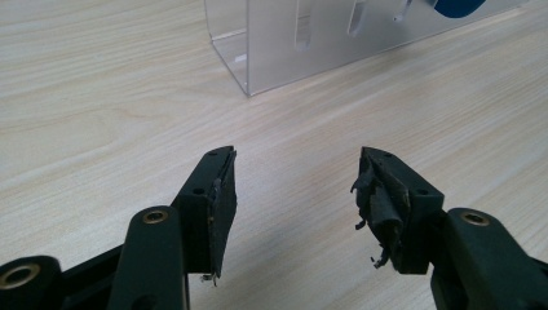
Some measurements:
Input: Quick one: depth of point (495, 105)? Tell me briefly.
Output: Maybe 19.5 centimetres.
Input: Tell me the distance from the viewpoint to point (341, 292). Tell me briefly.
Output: Around 12.2 centimetres.
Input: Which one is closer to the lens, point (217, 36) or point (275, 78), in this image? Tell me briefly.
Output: Looks like point (275, 78).
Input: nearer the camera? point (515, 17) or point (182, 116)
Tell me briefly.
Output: Point (182, 116) sits closer.
